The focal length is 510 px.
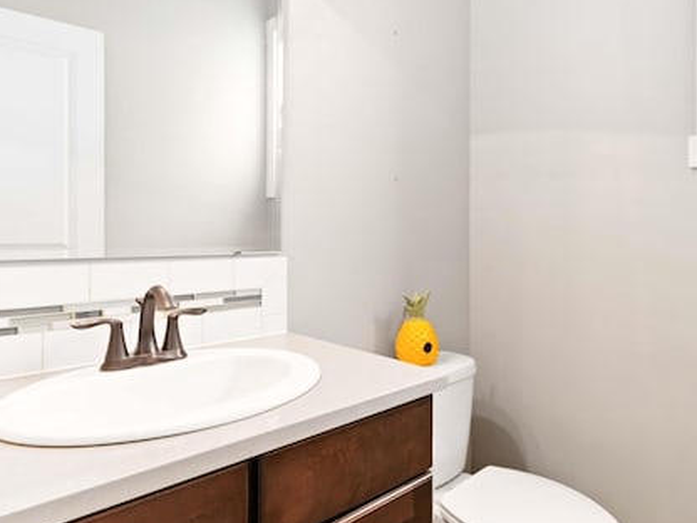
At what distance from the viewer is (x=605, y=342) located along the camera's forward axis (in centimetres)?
147

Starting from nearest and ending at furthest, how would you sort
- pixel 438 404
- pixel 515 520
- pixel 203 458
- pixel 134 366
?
pixel 203 458 < pixel 134 366 < pixel 515 520 < pixel 438 404

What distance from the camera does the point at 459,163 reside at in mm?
1826

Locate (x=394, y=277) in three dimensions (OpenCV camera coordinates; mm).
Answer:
(153, 51, 1627)

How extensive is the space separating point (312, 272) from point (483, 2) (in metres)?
1.20

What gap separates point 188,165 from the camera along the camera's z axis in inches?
48.4

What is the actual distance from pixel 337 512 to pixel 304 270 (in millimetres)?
742

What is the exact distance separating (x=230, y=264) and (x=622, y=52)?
126 cm

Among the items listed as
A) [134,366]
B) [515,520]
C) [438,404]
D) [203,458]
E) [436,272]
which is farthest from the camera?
[436,272]

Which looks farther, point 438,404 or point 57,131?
point 438,404

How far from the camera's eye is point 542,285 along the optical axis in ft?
5.34

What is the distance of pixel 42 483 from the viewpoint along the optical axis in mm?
561

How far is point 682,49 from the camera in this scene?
4.25ft

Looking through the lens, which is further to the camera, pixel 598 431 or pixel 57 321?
pixel 598 431

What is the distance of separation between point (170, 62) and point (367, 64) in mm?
589

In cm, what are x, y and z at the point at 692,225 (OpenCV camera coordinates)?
(93, -10, 128)

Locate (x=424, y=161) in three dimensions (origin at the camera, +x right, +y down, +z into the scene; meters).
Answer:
(0.26, -0.34, 1.70)

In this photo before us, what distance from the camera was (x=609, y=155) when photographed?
145 centimetres

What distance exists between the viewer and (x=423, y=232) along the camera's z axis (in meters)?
1.70

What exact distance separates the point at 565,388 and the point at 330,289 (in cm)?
82

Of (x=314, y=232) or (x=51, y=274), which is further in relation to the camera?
(x=314, y=232)

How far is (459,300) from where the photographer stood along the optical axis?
1.84 metres

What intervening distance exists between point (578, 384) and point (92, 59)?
1.53 metres
